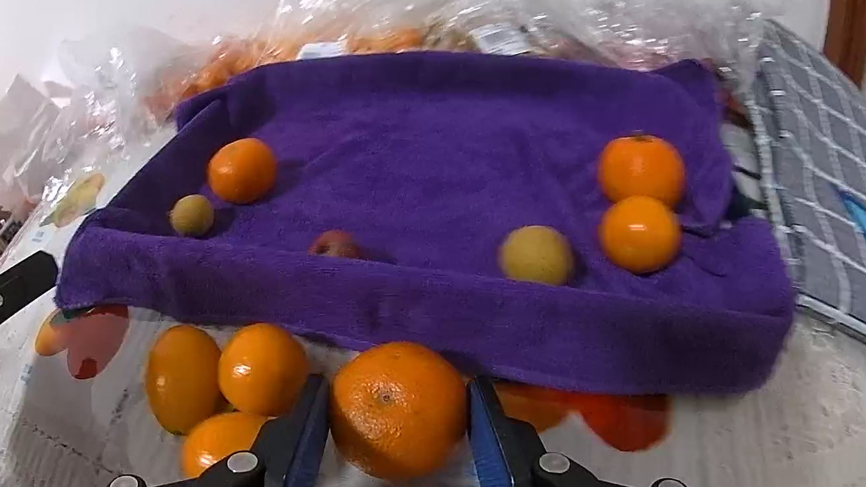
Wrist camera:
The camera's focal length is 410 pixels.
Compared with the yellow-green fruit at (534, 252), which side edge of the frame is the orange at (399, 400) closer to, left or right?
left

If you crop this photo from the top edge downward, is the orange at (399, 400) the last of the two to be cut away, compared with the yellow-green fruit at (534, 252)?
yes

